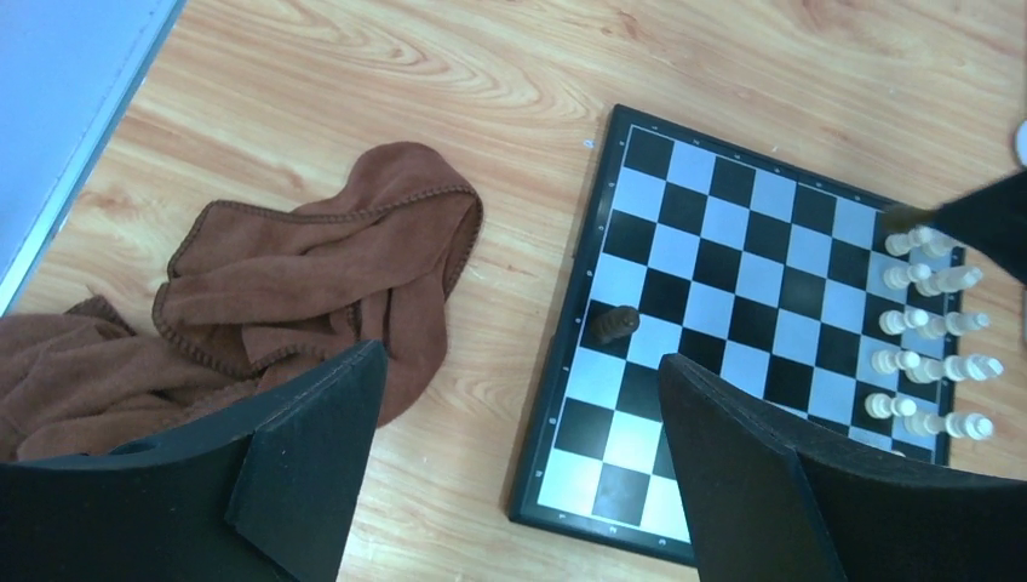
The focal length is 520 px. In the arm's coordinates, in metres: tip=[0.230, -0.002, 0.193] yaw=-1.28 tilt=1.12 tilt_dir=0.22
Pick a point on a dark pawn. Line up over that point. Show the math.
Dark pawn: pixel (614, 324)
Spot straight below the gripper: (478, 394)
Offset right in the picture ~ 0.071 m
Offset up in the picture ~ 0.037 m
Picture right, in the arm's axes = (cos(yaw), sin(yaw)) = (cos(-1.28), sin(-1.28)) = (0.287, -0.958)
Picture up, in the arm's axes = (-sin(yaw), cos(yaw)) = (0.958, 0.287)
Move = offset right * picture right + offset up * picture up = 0.071 * (0.287, -0.958) + 0.037 * (0.958, 0.287) = (0.056, -0.057) m
Goal = tip + move = (0.230, -0.002) + (0.056, -0.057) = (0.286, -0.059) m
Length of the move = sqrt(0.056**2 + (-0.057)**2) = 0.080 m
Lined up to begin with (within 0.02 m)? 0.080 >= 0.02, so no
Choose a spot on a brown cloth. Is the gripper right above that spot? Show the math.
Brown cloth: pixel (311, 279)
Spot straight below the gripper: (478, 394)
Offset right in the picture ~ -0.097 m
Offset up in the picture ~ 0.057 m
Picture right, in the arm's axes = (cos(yaw), sin(yaw)) = (cos(-1.28), sin(-1.28)) = (0.287, -0.958)
Picture up, in the arm's axes = (-sin(yaw), cos(yaw)) = (0.958, 0.287)
Move = offset right * picture right + offset up * picture up = -0.097 * (0.287, -0.958) + 0.057 * (0.958, 0.287) = (0.027, 0.109) m
Goal = tip + move = (0.230, -0.002) + (0.027, 0.109) = (0.257, 0.107) m
Length of the move = sqrt(0.027**2 + 0.109**2) = 0.112 m
Lined up (within 0.02 m)? 0.112 >= 0.02, so no
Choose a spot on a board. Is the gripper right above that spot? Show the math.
Board: pixel (733, 243)
Spot straight below the gripper: (478, 394)
Offset right in the picture ~ 0.168 m
Offset up in the picture ~ 0.104 m
Picture right, in the arm's axes = (cos(yaw), sin(yaw)) = (cos(-1.28), sin(-1.28)) = (0.287, -0.958)
Picture up, in the arm's axes = (-sin(yaw), cos(yaw)) = (0.958, 0.287)
Move = offset right * picture right + offset up * picture up = 0.168 * (0.287, -0.958) + 0.104 * (0.958, 0.287) = (0.148, -0.131) m
Goal = tip + move = (0.230, -0.002) + (0.148, -0.131) = (0.378, -0.133) m
Length of the move = sqrt(0.148**2 + (-0.131)**2) = 0.198 m
Lined up (within 0.02 m)? 0.198 >= 0.02, so no
